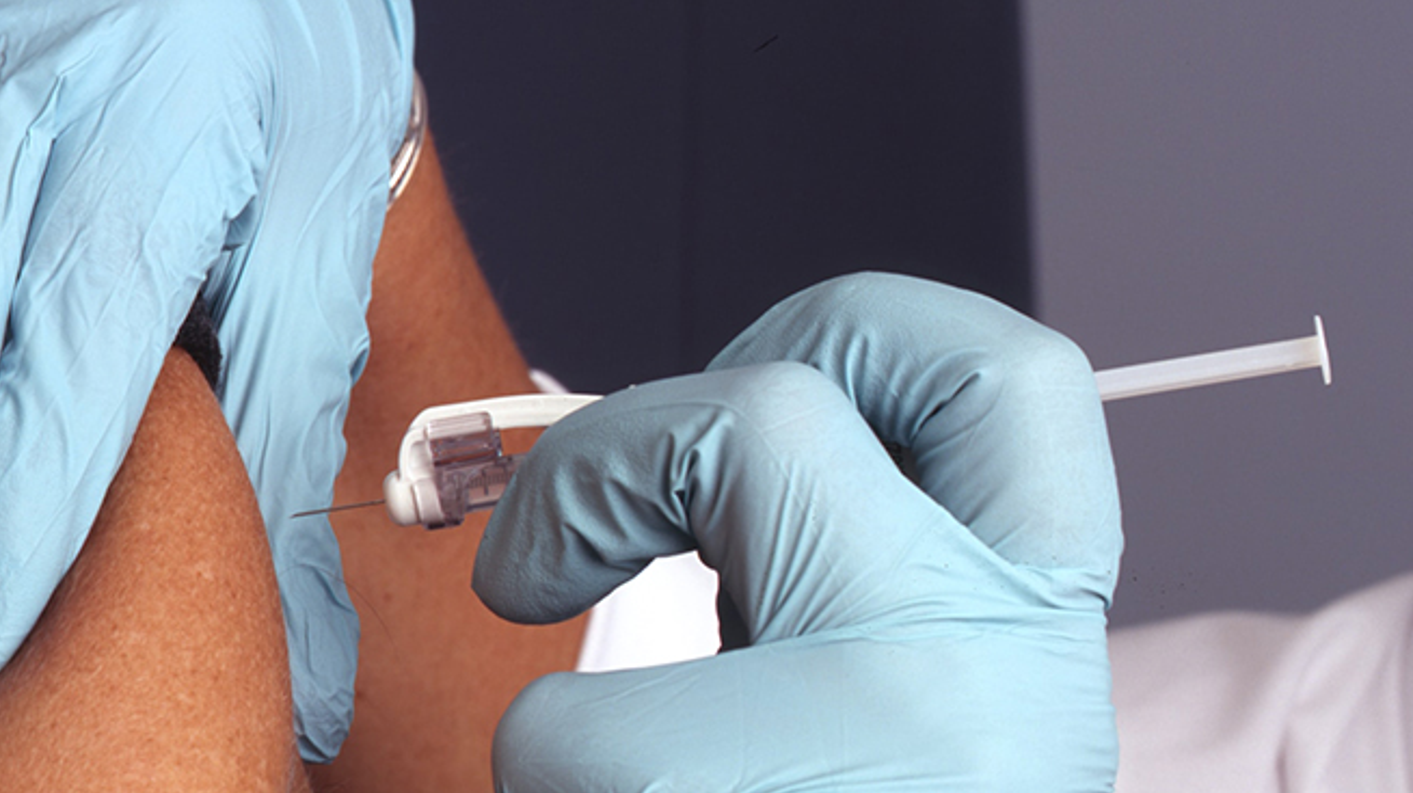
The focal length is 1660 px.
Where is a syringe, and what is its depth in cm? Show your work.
Position in the image: (480, 457)
Opposite edges: (305, 513), (1327, 351)
Size in pixels = √((1327 - 305)² + (513 - 351)²) = 1035 px
Actual size ≈ 13.7 cm
Distance = focal length · actual size / size in pixels = 1660 · 13.7 / 1035 = 22.0 cm
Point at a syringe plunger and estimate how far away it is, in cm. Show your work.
Position in the image: (1217, 368)
Opposite edges: (1098, 387), (1327, 351)
Size in pixels = √((1327 - 1098)² + (387 - 351)²) = 232 px
Actual size ≈ 2.9 cm
Distance = focal length · actual size / size in pixels = 1660 · 2.9 / 232 = 20.8 cm
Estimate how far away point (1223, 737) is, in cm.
27.2
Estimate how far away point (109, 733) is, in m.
0.191
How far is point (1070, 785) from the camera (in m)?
0.189
